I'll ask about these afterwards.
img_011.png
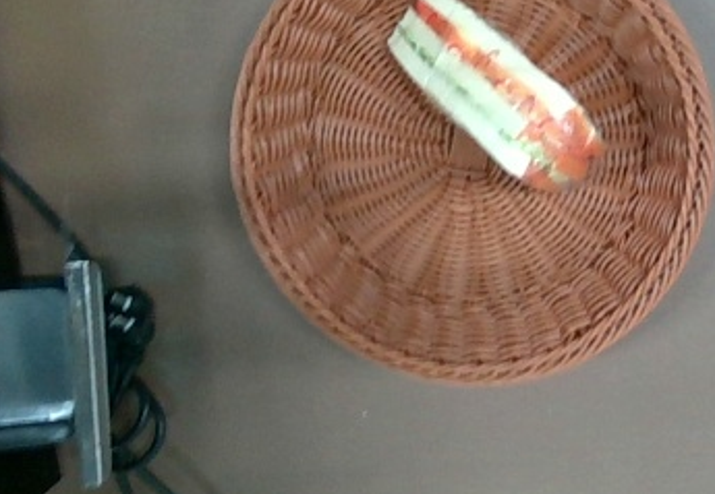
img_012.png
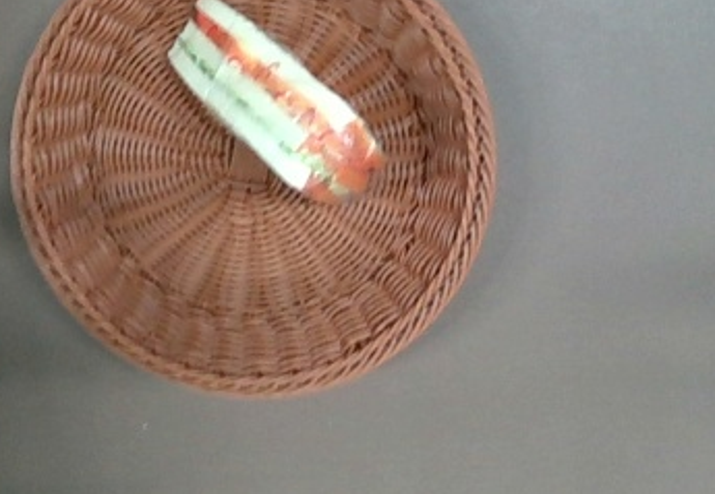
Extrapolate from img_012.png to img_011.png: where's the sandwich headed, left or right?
Right
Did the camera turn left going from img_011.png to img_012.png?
No
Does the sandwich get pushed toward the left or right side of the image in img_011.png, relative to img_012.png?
Right
